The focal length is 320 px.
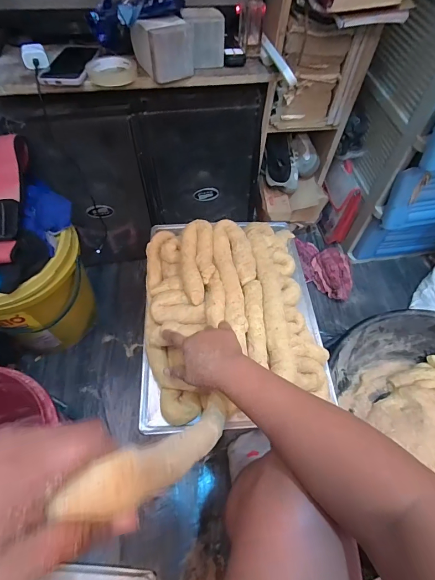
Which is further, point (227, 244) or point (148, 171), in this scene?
point (148, 171)

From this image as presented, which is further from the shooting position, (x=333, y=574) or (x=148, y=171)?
(x=148, y=171)

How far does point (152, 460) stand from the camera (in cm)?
19.5

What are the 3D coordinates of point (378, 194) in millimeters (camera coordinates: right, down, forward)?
(450, -266, 878)

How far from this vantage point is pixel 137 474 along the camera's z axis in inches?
6.95

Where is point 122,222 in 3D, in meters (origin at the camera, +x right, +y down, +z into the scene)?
(-0.263, -0.187, 0.868)

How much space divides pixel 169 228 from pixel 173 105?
0.892 feet

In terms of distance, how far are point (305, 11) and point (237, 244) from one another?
466 millimetres

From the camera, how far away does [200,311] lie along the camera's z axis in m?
0.552

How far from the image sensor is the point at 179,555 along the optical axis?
65.9 centimetres

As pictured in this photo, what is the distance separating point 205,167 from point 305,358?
0.552 m

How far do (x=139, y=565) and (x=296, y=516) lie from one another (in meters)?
0.546

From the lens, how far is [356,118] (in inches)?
34.50

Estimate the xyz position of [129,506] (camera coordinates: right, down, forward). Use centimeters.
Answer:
(-4.7, 11.6, 16.9)

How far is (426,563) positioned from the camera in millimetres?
218

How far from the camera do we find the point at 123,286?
3.348 feet

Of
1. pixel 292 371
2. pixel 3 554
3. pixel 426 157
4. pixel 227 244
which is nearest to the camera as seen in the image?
pixel 3 554

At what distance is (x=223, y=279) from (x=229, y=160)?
39.3 centimetres

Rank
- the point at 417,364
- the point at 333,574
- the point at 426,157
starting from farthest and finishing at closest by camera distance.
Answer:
the point at 417,364, the point at 426,157, the point at 333,574

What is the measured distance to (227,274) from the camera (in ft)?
1.917

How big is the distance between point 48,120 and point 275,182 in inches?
22.60

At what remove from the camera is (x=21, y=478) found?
0.483ft

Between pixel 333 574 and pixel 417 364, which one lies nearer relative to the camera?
pixel 333 574
